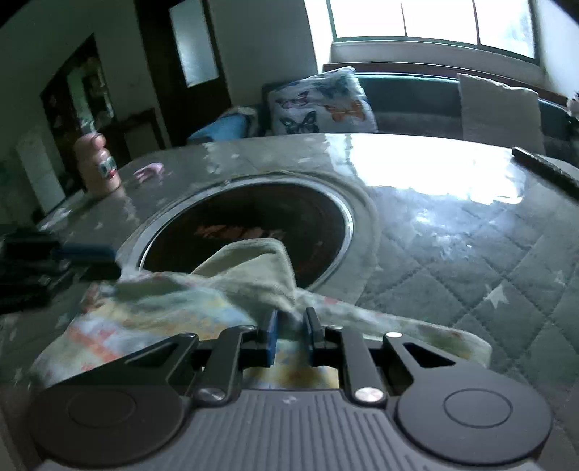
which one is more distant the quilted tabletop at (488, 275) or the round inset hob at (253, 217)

the round inset hob

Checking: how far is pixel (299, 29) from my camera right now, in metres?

about 1.427 m

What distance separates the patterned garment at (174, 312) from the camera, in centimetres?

about 17.7 cm

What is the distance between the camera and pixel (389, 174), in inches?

about 13.1 in

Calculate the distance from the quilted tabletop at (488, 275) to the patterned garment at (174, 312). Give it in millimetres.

about 247 mm

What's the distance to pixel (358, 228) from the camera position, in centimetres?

about 25.6 cm

